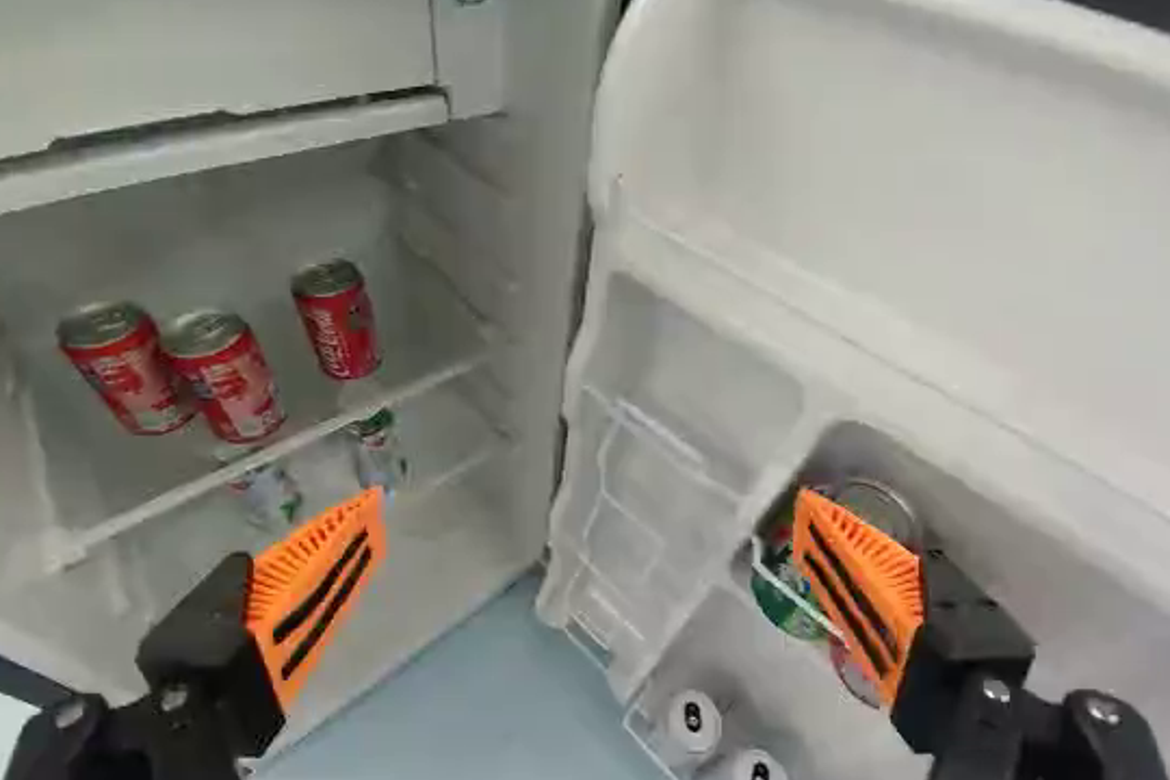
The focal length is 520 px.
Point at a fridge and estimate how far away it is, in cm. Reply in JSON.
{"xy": [737, 174], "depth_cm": 28.3}
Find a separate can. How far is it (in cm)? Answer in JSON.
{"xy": [107, 341], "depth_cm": 36.7}
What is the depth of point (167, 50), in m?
0.241
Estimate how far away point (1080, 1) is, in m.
0.170
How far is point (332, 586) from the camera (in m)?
0.146
